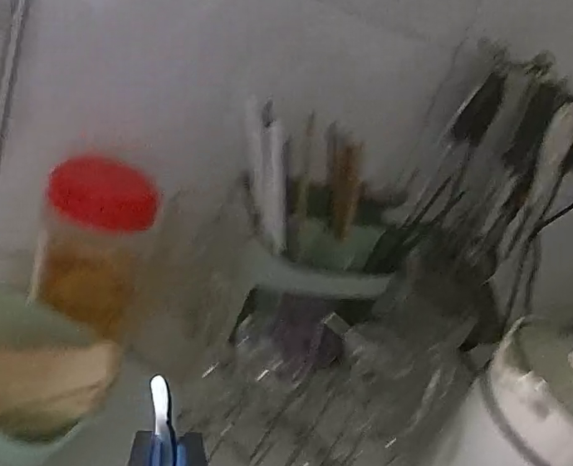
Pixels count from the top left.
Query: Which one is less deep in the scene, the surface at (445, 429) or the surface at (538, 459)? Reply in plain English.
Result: It's the surface at (538, 459).
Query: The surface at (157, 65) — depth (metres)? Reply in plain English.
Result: Around 0.514 metres.
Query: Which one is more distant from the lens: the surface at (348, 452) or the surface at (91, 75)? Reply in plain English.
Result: The surface at (348, 452).
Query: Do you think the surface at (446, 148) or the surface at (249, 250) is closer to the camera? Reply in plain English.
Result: The surface at (249, 250) is nearer the lens.
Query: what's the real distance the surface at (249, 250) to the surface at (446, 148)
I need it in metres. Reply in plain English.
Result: Around 0.250 metres.
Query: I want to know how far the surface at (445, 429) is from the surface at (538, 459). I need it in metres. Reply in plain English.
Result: That's roughly 0.117 metres.
